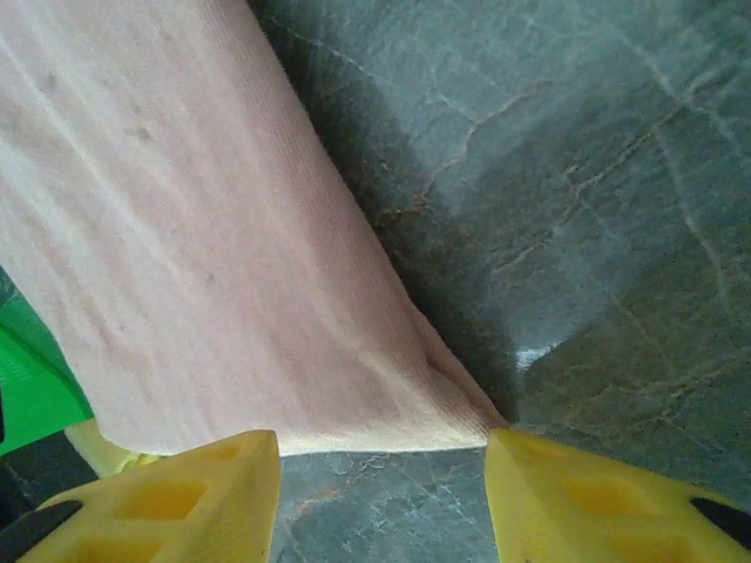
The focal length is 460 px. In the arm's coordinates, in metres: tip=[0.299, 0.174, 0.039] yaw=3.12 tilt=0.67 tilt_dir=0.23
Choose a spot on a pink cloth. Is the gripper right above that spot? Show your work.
Pink cloth: pixel (202, 264)
Going straight down, the gripper lands at: (408, 419)
Gap right in the image: about -0.063 m
Gap up in the image: about 0.017 m
Image right, in the arm's axes = (cos(yaw), sin(yaw)) = (cos(3.12), sin(3.12)) = (-1.000, 0.022)
Image up, in the arm's axes = (-sin(yaw), cos(yaw)) = (-0.022, -1.000)
Move = gap right * image right + gap up * image up = -0.063 * (-1.000, 0.022) + 0.017 * (-0.022, -1.000) = (0.063, -0.018) m
Goal = tip + move = (0.299, 0.174) + (0.063, -0.018) = (0.362, 0.156) m
Distance to move = sqrt(0.063^2 + (-0.018)^2) = 0.066 m
Lined up (within 0.02 m)? 0.066 >= 0.02, so no
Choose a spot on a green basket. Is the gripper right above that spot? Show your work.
Green basket: pixel (45, 401)
Going straight down, the gripper lands at: (408, 419)
Gap right in the image: about -0.333 m
Gap up in the image: about -0.214 m (as if seen from straight overhead; perspective puts the point's pixel above the landing spot)
Image right, in the arm's axes = (cos(yaw), sin(yaw)) = (cos(3.12), sin(3.12)) = (-1.000, 0.022)
Image up, in the arm's axes = (-sin(yaw), cos(yaw)) = (-0.022, -1.000)
Move = gap right * image right + gap up * image up = -0.333 * (-1.000, 0.022) + (-0.214) * (-0.022, -1.000) = (0.338, 0.207) m
Goal = tip + move = (0.299, 0.174) + (0.338, 0.207) = (0.637, 0.381) m
Distance to move = sqrt(0.338^2 + 0.207^2) = 0.396 m
Lined up (within 0.02 m)? 0.396 >= 0.02, so no
